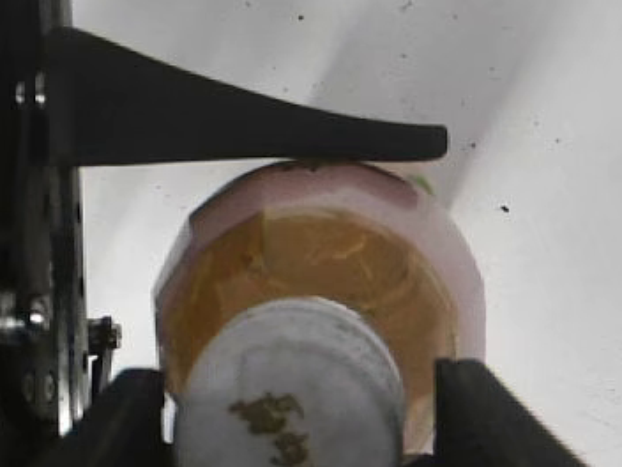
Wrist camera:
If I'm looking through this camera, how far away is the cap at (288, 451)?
about 0.107 m

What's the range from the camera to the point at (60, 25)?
about 0.165 m

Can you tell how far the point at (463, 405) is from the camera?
about 0.102 m

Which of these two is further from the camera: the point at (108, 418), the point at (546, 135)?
the point at (546, 135)

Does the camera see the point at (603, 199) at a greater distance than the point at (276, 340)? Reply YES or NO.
YES

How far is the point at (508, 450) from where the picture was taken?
about 0.092 m

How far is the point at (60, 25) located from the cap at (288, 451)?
about 0.098 m

